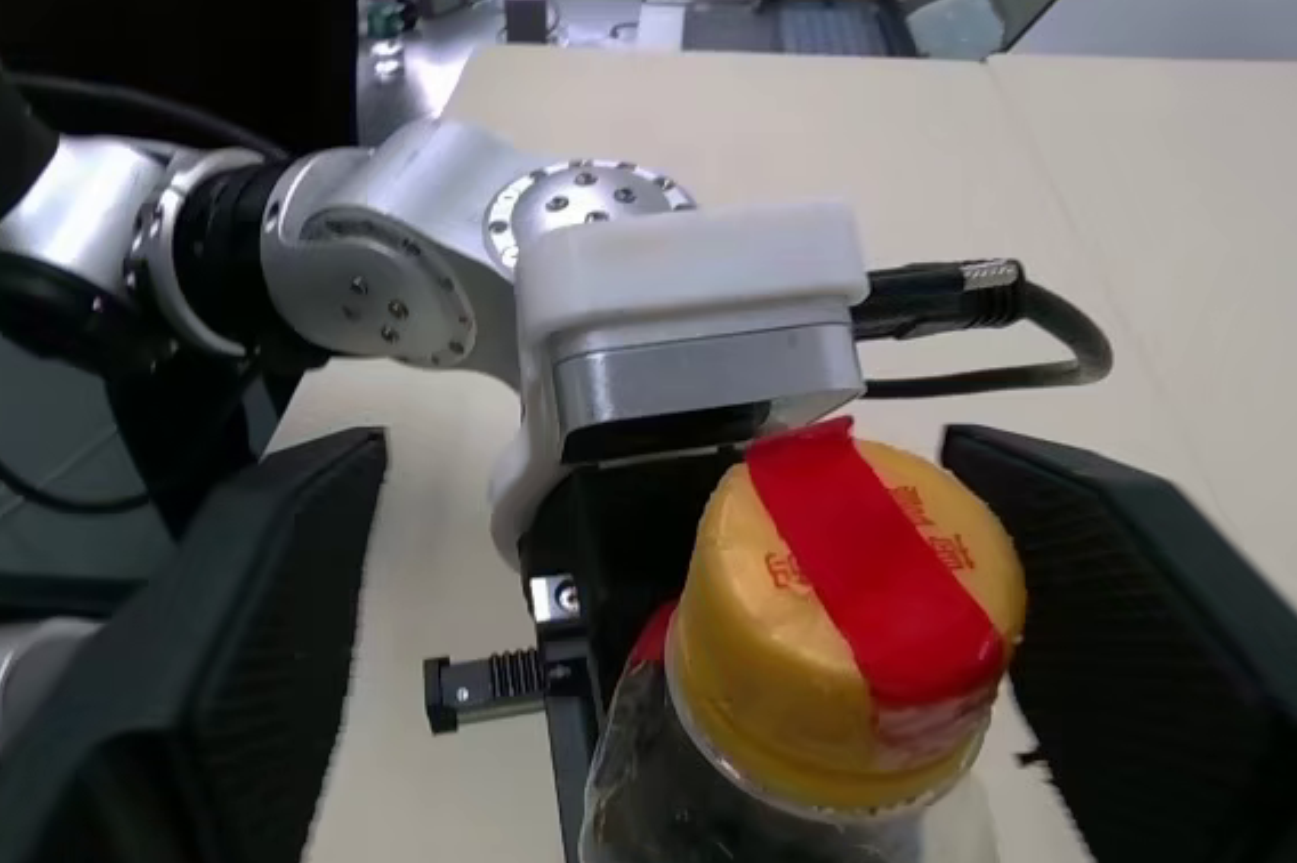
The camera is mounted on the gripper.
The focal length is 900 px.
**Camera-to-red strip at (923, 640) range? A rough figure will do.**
approx. 69 mm

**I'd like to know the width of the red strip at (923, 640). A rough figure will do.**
approx. 10 mm

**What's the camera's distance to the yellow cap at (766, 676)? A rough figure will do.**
approx. 74 mm

